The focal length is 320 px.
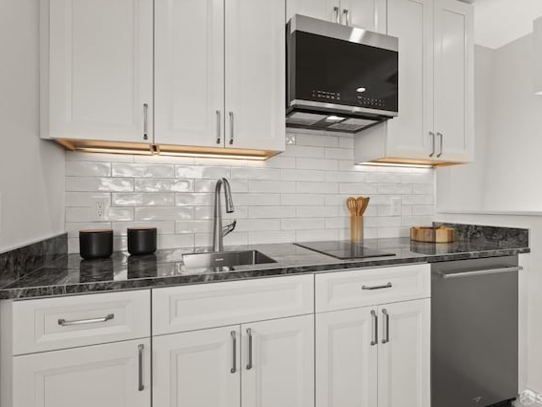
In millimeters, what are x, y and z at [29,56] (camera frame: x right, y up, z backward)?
(-951, 576, -1300)

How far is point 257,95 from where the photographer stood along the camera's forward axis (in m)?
1.68

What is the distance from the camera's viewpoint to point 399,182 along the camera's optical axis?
7.92 ft

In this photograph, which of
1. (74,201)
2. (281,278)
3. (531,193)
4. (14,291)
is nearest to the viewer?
(14,291)

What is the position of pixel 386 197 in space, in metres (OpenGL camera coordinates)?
(0.86, 0.05, -2.38)

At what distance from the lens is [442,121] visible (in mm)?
2098

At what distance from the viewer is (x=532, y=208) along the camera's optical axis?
2603mm

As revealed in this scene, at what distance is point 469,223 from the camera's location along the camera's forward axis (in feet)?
7.41

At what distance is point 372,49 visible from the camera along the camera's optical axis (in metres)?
1.82

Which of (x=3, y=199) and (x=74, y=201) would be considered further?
(x=74, y=201)

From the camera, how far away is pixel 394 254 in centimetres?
165

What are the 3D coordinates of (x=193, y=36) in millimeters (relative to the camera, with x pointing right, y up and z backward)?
(-372, 800, -1568)

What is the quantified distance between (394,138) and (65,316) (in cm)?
187

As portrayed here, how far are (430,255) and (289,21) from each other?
1.43 m

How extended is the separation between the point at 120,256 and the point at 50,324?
0.57 meters

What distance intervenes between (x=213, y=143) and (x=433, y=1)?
1.75 meters

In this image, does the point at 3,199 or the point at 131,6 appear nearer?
the point at 3,199

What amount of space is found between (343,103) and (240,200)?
0.82 metres

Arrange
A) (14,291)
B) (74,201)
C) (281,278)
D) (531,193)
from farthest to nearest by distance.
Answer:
(531,193) → (74,201) → (281,278) → (14,291)

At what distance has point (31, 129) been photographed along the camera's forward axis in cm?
132

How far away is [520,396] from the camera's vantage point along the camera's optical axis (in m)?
1.88

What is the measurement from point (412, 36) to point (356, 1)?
1.43 ft

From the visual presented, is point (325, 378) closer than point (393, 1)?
Yes
